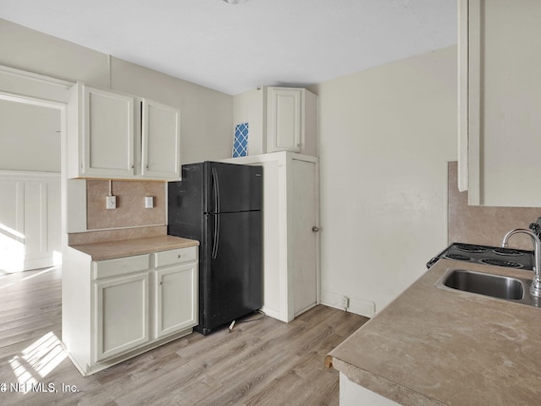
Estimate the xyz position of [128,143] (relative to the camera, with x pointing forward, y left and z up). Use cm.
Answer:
(242, 120, 51)

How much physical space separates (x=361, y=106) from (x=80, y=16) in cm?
255

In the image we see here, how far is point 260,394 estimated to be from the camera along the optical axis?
1.86 m

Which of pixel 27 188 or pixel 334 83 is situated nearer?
pixel 334 83

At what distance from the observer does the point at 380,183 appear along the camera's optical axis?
2904 millimetres

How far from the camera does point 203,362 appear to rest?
7.23 ft

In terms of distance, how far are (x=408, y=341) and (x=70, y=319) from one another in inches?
101

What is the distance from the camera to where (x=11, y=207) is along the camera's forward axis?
4905 mm

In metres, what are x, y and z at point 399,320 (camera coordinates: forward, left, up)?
(1.00, -0.46, -0.42)

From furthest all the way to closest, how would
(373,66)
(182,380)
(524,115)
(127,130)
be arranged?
1. (373,66)
2. (127,130)
3. (182,380)
4. (524,115)

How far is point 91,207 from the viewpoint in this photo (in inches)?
98.9

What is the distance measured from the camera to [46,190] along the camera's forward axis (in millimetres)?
5231

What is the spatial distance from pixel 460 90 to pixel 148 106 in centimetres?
248

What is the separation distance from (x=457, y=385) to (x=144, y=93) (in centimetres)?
321

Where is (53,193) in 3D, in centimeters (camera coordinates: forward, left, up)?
(532, 402, 18)

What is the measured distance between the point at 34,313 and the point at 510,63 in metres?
4.35

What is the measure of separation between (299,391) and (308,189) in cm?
196

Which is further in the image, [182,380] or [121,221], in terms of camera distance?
[121,221]

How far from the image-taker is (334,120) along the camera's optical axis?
10.6 ft

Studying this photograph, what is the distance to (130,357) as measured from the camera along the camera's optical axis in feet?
7.45

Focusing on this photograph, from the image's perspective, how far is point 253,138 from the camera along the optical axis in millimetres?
3512

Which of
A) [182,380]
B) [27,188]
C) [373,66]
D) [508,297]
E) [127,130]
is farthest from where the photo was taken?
[27,188]

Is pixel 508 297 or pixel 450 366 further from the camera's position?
pixel 508 297
